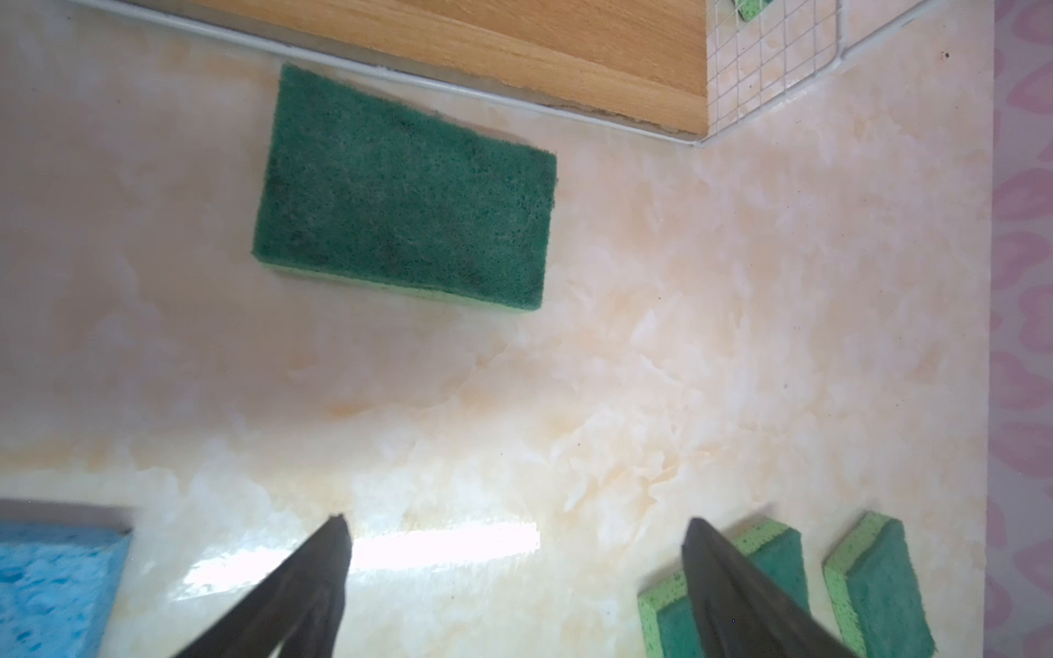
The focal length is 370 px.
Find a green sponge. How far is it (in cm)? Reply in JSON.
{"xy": [403, 202], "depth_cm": 14.8}
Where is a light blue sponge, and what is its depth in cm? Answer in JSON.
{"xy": [82, 556], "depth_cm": 11.9}
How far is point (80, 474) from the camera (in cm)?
12.6
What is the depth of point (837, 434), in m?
0.282
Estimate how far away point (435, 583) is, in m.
0.169
